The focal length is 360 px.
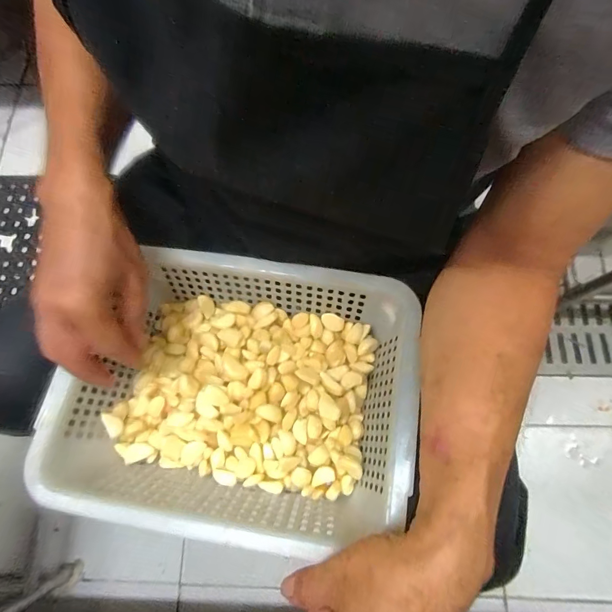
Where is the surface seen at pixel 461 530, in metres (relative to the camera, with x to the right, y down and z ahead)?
(0.091, 0.131, 0.213)

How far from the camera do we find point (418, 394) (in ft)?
1.00

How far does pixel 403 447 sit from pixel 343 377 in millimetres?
105

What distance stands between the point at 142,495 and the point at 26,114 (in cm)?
121.2

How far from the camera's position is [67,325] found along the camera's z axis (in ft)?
0.88

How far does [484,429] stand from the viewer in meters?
0.24

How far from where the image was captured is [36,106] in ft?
3.45

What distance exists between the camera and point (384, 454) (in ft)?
1.02

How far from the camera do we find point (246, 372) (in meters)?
0.37

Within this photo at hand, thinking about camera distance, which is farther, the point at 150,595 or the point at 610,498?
the point at 610,498

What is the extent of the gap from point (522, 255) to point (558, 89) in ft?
0.41

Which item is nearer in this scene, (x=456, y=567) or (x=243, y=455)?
(x=456, y=567)

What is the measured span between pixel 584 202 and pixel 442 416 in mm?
176

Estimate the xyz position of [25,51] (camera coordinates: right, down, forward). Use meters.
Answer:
(-0.808, -0.734, 1.051)

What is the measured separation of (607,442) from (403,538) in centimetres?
79.7

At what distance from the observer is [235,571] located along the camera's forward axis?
0.72 metres

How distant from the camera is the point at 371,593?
217 mm

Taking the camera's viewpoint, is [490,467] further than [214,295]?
No

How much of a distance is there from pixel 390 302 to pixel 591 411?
691 millimetres

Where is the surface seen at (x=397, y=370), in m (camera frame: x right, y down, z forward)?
(0.082, 0.057, 0.325)

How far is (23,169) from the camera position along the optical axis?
3.328 feet

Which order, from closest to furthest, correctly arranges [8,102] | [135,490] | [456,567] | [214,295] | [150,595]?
[456,567] → [135,490] → [214,295] → [150,595] → [8,102]

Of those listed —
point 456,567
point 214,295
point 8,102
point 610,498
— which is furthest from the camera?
point 8,102
